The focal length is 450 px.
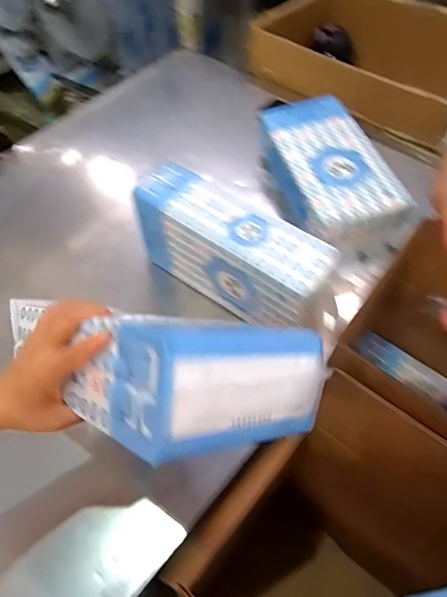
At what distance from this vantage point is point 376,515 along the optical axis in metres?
0.590

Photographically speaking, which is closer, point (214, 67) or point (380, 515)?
point (380, 515)

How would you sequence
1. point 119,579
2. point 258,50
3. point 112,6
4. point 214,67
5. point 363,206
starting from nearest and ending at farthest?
point 119,579 → point 363,206 → point 258,50 → point 214,67 → point 112,6

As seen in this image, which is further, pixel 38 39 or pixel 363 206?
pixel 38 39

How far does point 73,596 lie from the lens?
1.734 ft

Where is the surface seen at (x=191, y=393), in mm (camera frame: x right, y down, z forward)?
(-21, 62, 295)

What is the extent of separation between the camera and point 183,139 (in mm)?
1447

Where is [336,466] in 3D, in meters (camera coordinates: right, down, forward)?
(0.158, 0.235, 0.632)

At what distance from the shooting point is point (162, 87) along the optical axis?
1.260m

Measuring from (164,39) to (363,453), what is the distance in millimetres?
1733

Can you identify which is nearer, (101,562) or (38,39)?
(101,562)

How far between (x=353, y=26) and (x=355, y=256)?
0.781 m

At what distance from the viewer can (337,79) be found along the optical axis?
3.406 ft

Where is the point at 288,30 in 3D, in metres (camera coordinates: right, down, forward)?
(0.176, -0.724, 1.223)

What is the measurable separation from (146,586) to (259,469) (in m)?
0.188

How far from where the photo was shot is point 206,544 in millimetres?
531

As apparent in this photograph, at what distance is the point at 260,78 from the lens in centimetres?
115.1

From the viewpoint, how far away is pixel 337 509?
2.029 feet

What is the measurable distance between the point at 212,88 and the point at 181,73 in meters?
0.110

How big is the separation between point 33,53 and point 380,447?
2691 millimetres

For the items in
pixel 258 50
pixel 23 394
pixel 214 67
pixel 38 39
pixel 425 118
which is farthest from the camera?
pixel 38 39

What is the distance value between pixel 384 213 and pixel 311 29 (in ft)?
2.563

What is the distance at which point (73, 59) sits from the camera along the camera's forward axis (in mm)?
2192
